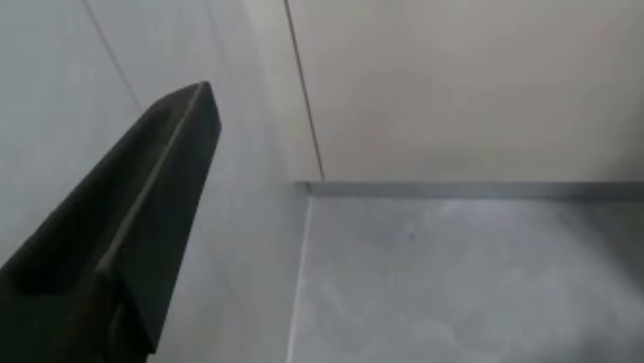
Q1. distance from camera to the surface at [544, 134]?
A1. 64.2cm

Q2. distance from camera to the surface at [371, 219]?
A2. 79.5cm

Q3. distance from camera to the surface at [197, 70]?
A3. 41.6cm

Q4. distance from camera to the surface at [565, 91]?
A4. 58.7cm

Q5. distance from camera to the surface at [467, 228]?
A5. 77.2cm

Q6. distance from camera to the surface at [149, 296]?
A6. 9.6cm

